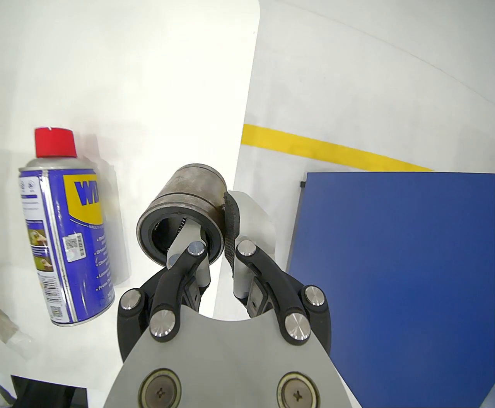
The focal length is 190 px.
Prompt: Which side edge of the frame is the spray can at (65,238) closest to: left or right?
Response: left

Prompt: Suppose the spray can at (65,238) is centered in the frame; which way should the camera turn to center the blue panel at (387,271) instead, right or left?
Response: right

Prompt: If the blue panel at (387,271) gets picked up only if it is not farther from the camera than the spray can at (65,238), does the blue panel at (387,271) get picked up?
Response: no

Prompt: Gust hitting the blue panel at (387,271) on its outward-facing side: would it move right or left in the photo?
Response: left

